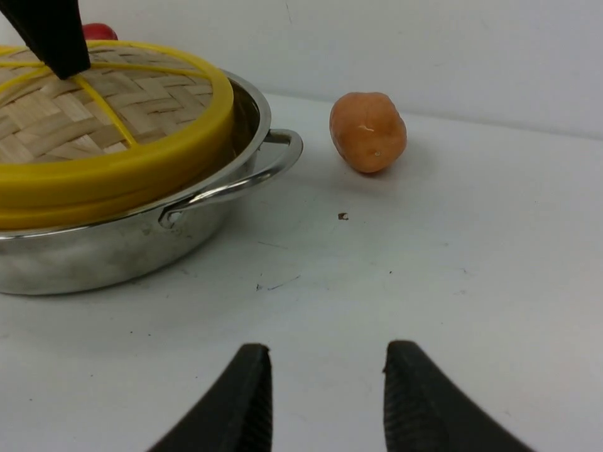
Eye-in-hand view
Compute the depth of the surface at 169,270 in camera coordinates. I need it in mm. 357 millimetres
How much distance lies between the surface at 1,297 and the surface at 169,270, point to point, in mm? 98 millimetres
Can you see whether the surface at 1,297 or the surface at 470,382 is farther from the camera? The surface at 1,297
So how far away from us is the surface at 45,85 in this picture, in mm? 335 millimetres
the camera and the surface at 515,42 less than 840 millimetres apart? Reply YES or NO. YES
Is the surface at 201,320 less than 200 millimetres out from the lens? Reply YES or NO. NO
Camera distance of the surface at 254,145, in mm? 339 millimetres
